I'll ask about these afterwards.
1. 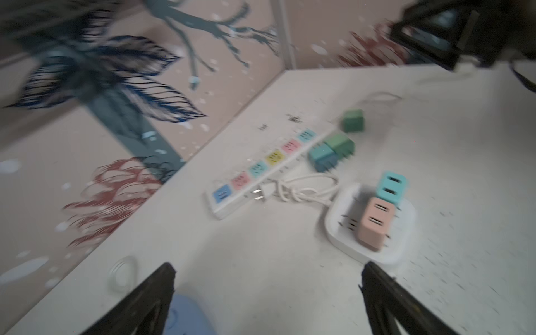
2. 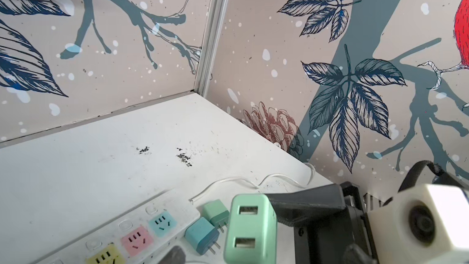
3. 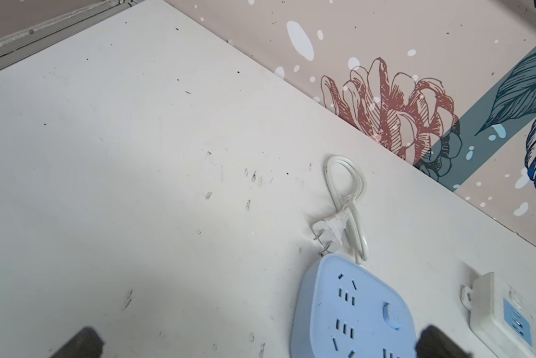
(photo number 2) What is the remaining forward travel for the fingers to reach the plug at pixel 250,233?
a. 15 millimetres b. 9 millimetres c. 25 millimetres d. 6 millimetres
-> c. 25 millimetres
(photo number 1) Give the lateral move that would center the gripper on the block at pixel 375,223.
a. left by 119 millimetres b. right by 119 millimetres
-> b. right by 119 millimetres
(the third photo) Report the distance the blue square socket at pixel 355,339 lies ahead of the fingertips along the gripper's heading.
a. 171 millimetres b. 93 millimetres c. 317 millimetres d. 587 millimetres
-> b. 93 millimetres
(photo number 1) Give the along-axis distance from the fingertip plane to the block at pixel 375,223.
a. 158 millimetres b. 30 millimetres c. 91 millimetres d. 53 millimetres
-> c. 91 millimetres
